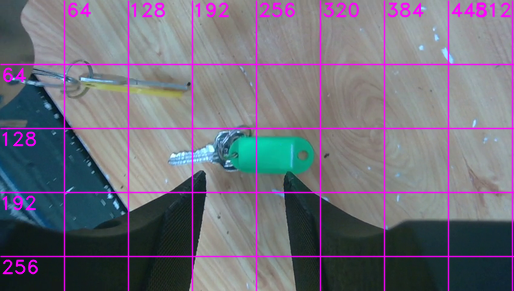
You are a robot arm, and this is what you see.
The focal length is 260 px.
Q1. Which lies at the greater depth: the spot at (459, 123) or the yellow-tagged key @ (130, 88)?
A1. Looks like the yellow-tagged key @ (130, 88).

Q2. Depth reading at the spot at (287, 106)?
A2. Roughly 147 millimetres.

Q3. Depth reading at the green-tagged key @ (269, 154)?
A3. The depth is 149 millimetres.

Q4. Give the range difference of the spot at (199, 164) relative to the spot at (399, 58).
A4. 32 millimetres farther.

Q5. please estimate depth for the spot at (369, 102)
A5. Around 140 millimetres.

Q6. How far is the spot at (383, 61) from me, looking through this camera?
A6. That's 134 millimetres.

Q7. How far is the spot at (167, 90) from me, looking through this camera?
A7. Approximately 155 millimetres.

